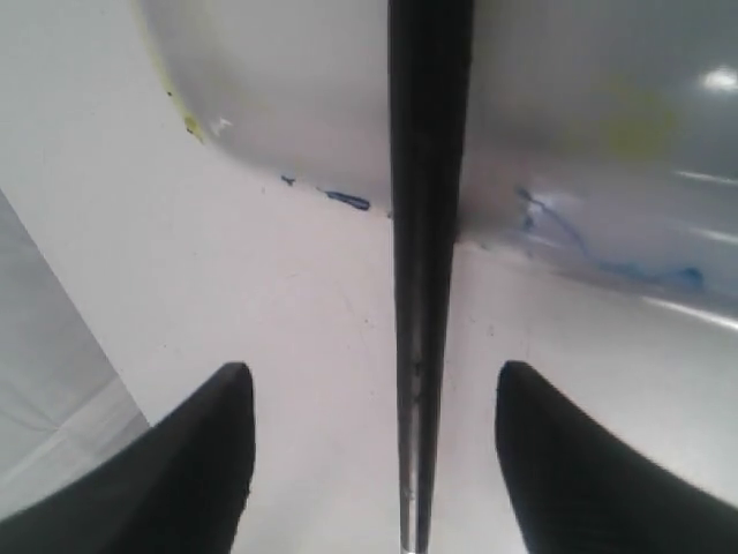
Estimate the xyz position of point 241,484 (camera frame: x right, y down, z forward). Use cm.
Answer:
(-2.4, 4.5, 11.0)

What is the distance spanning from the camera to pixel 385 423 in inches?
8.60

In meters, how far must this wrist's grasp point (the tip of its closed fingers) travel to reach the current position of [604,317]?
0.052

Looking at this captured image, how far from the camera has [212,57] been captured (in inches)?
5.78

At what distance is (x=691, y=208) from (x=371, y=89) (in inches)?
2.55

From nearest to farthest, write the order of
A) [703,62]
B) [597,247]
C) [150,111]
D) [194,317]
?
[703,62] < [597,247] < [150,111] < [194,317]

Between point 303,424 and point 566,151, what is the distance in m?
0.216

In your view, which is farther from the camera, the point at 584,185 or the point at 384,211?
the point at 384,211

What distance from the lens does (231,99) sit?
0.149 m

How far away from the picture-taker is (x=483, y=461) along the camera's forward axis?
0.613 feet

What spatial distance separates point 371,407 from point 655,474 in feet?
0.492

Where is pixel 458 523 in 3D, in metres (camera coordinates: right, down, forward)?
(0.036, 0.108, 0.227)

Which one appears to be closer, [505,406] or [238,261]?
[505,406]

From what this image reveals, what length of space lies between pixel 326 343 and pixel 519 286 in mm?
98

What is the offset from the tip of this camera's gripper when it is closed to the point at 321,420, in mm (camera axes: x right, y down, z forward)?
(-23, 46, 141)

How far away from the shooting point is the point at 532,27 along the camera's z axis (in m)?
0.093

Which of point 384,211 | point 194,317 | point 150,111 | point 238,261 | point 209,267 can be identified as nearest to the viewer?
point 384,211

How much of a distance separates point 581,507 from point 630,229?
0.149 feet

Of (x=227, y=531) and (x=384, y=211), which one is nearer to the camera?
(x=227, y=531)

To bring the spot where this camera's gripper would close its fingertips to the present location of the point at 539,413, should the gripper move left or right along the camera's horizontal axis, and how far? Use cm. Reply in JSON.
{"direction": "right", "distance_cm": 2.6}

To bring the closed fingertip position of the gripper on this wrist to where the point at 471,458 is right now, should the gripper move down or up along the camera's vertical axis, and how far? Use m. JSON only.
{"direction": "down", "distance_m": 0.038}

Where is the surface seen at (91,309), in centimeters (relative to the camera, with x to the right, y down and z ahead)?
(-20.9, 4.4, 43.3)

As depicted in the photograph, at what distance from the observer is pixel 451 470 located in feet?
0.674

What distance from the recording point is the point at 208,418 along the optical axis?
0.092 m

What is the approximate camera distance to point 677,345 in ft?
0.370

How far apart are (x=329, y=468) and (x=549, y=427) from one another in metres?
0.223

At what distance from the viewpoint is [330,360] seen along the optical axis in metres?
0.218
